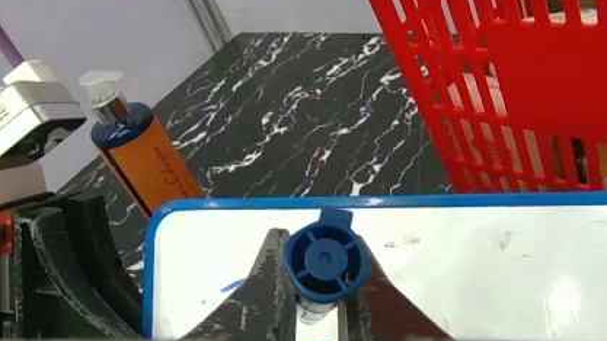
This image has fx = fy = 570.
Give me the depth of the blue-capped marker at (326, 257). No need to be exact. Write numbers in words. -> Ten centimetres.
